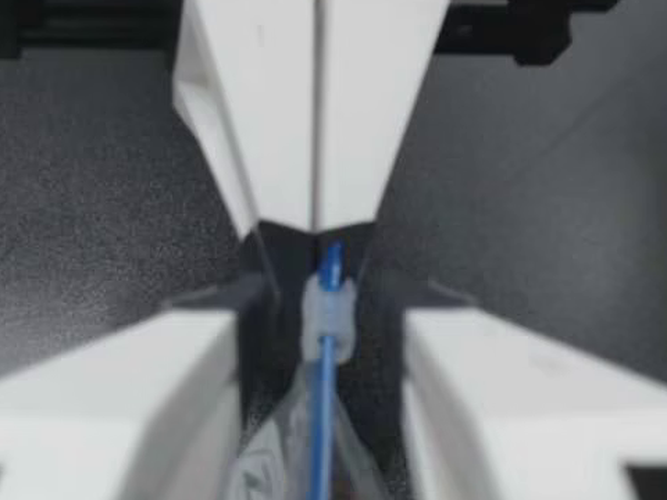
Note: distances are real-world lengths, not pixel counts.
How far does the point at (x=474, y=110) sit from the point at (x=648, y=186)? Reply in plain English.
Roughly 7.7 cm.
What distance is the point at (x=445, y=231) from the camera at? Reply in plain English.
Approximately 34.4 cm.
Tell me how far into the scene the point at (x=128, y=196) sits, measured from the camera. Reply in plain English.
It's about 33.6 cm away.
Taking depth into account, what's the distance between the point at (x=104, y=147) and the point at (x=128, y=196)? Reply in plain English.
I'd say 2.5 cm.
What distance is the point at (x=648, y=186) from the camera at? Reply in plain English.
Roughly 36.3 cm.
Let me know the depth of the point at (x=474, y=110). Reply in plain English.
About 37.2 cm from the camera.
